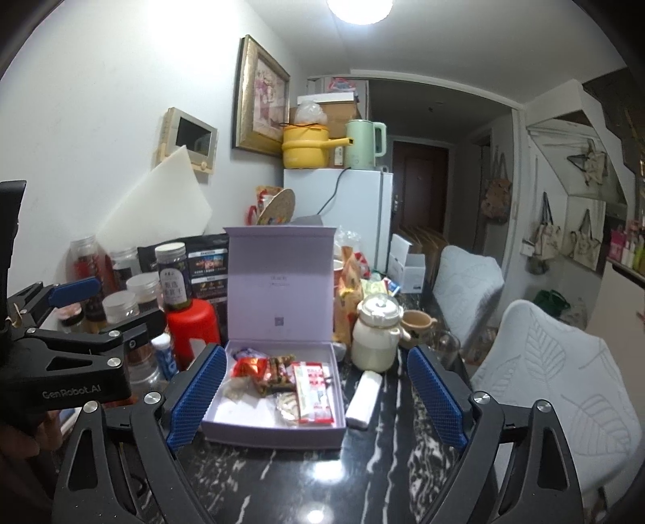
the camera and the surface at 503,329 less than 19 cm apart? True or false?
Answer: false
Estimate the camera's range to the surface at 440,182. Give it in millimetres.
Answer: 3351 mm
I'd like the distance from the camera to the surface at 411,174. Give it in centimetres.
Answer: 346.3 cm
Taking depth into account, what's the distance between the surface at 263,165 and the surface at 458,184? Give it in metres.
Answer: 3.168 m
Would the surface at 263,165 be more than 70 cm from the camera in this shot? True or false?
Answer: true
